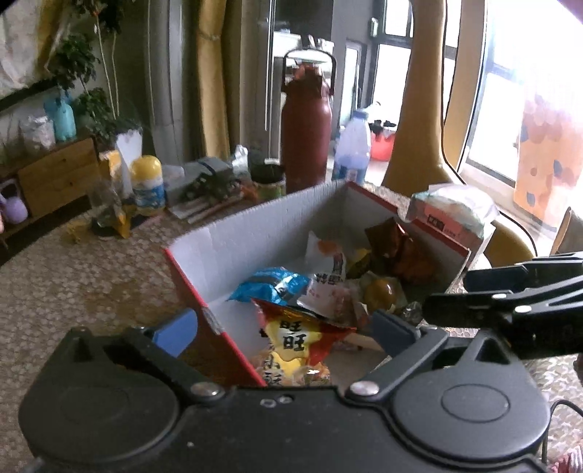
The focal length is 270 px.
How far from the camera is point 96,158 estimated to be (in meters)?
1.186

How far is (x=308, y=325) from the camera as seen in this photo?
0.226m

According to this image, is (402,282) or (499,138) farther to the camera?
(499,138)

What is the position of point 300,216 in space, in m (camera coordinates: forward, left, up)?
(0.358, -0.018, 0.042)

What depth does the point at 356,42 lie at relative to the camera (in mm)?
1827

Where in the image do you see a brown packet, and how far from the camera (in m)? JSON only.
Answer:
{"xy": [397, 247], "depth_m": 0.303}

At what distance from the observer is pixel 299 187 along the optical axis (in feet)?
1.719

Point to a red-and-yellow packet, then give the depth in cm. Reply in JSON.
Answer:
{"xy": [295, 342], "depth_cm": 21.6}

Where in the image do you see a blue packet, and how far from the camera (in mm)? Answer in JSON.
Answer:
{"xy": [269, 287], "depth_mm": 285}

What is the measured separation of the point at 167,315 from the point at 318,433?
12.19 inches

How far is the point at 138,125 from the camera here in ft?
4.293

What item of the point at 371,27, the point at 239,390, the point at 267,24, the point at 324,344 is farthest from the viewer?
the point at 371,27

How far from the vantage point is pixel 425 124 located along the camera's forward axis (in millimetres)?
681

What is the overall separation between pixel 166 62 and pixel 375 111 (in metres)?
1.927

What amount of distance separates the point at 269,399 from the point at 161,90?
5.488 ft

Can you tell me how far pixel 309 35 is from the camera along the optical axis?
1.401m

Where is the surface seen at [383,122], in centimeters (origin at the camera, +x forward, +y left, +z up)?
(226.6, -92.3, 119.0)

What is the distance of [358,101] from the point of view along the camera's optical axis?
226.6cm

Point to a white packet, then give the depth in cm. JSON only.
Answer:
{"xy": [326, 265], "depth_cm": 34.8}

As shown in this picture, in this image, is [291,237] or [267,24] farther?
[267,24]

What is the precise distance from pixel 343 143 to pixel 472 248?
0.985 feet
